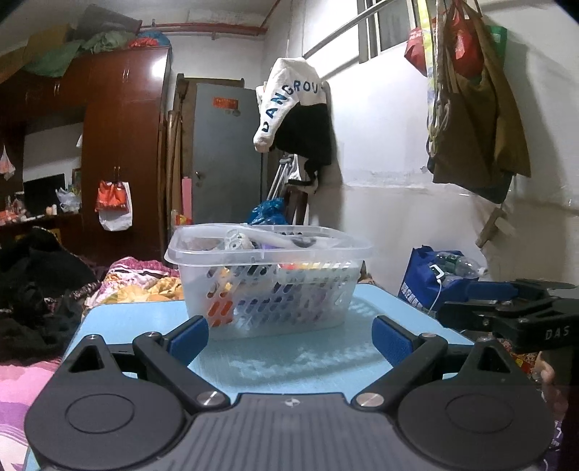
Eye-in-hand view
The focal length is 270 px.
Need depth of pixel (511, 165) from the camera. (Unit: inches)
17.9

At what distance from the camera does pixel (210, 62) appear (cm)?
238.0

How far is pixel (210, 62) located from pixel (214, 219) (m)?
1.859

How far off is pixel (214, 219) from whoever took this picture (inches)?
106.0

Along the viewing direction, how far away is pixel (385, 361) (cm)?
31.6

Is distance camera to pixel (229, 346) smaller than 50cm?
Yep

